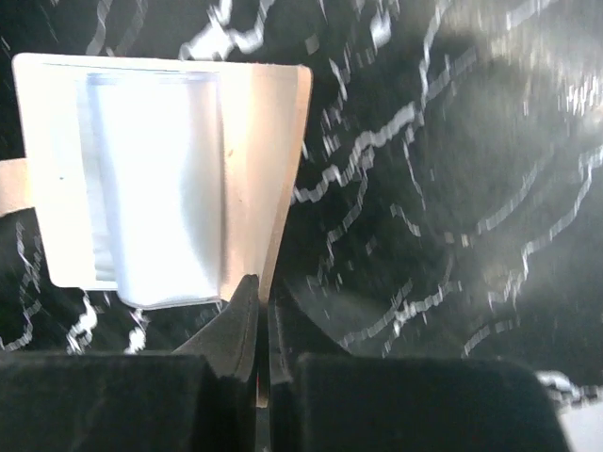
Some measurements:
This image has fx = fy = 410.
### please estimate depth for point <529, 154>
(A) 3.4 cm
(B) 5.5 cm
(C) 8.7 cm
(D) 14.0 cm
(D) 14.0 cm

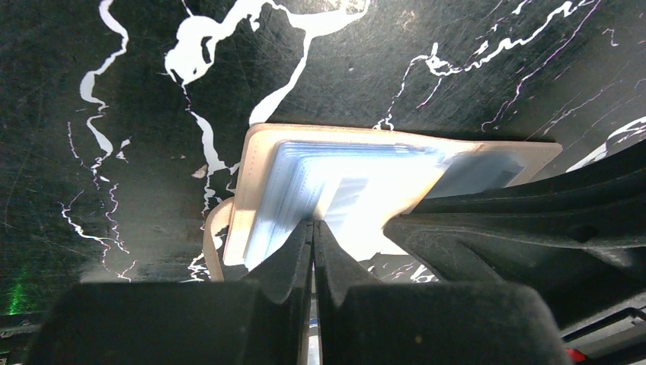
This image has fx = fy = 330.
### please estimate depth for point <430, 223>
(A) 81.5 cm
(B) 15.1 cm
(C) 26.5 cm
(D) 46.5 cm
(B) 15.1 cm

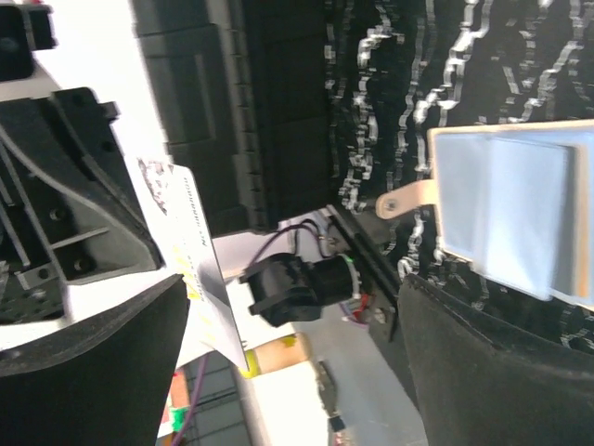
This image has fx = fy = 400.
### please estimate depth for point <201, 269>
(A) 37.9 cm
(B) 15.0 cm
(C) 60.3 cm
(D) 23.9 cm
(B) 15.0 cm

